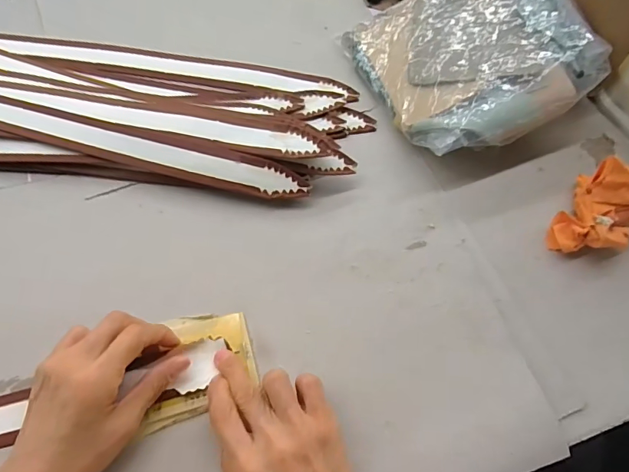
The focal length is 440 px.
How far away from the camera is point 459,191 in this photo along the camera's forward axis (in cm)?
42.8

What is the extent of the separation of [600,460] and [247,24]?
0.900m

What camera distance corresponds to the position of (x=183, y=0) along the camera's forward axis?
0.553 metres

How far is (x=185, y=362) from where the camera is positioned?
326mm

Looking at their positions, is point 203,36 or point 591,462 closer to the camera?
point 203,36

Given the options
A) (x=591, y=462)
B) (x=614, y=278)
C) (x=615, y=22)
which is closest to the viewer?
(x=614, y=278)

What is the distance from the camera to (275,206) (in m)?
0.417

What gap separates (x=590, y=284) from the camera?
0.385 metres

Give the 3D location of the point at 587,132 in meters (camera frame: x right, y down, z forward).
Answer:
(0.295, -0.111, 0.471)

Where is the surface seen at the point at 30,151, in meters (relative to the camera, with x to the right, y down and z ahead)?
(-0.270, -0.079, 0.428)

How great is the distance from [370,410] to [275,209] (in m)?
0.197

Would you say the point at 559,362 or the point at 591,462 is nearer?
the point at 559,362

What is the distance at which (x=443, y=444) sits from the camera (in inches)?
12.40

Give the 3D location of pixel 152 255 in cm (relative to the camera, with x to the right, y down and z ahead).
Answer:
(-14.5, 1.9, 39.4)

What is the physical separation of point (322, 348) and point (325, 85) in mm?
286

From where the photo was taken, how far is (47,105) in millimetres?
444

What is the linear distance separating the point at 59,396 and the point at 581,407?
371 mm

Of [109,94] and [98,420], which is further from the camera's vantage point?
[109,94]

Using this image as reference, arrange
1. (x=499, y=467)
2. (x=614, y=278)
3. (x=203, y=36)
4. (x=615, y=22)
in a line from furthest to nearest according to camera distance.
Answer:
(x=203, y=36) → (x=615, y=22) → (x=614, y=278) → (x=499, y=467)

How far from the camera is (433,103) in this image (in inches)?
16.88

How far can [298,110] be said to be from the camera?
0.460 metres

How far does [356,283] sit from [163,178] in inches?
8.20

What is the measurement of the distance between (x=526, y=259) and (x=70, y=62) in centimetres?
52.0
